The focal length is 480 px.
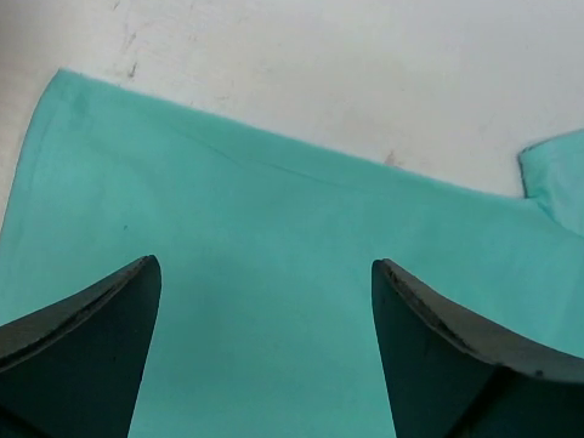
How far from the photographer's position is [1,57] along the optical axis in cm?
27.5

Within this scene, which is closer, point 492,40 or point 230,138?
point 230,138

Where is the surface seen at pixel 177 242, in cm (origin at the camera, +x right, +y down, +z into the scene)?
(-7.3, 1.5, 30.5)

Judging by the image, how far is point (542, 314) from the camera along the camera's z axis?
396 millimetres

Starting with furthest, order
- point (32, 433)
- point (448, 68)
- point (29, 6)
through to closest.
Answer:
point (448, 68) > point (29, 6) > point (32, 433)

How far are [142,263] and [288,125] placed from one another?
0.707 feet

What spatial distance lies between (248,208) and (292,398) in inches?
5.23

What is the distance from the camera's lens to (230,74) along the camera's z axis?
31.9cm

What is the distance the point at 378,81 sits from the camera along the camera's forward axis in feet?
1.164

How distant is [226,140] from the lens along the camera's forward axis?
1.041 feet

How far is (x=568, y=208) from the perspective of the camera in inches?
16.12

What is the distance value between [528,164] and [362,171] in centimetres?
15.2

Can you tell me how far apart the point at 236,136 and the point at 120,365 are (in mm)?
225

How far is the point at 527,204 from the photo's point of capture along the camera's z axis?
39.5cm

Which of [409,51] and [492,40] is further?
[492,40]

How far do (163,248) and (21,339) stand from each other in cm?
22.3

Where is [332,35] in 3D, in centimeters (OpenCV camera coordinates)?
(2.9, -13.3, 34.4)

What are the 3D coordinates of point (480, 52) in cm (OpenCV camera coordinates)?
(15.2, -13.5, 38.5)

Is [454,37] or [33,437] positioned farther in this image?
[454,37]

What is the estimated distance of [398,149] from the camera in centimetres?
35.9

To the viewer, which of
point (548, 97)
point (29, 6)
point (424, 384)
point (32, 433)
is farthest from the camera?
point (548, 97)

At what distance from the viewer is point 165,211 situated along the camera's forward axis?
0.995ft

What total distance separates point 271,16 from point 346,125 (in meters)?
0.093
